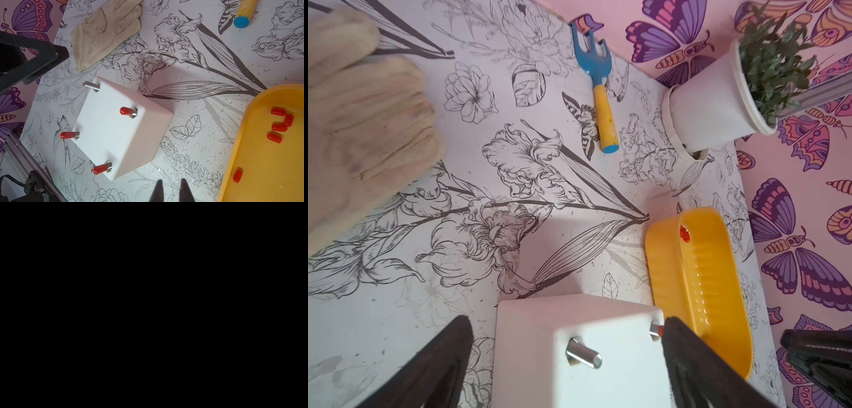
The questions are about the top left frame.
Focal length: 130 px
Measured from the fingertips, the white box at (117,135) is 0.12m away.
Looking down the gripper's axis, the fingertips are behind the glove at (106,27) by 0.35m.
The side of the gripper that the glove at (106,27) is on is the left.
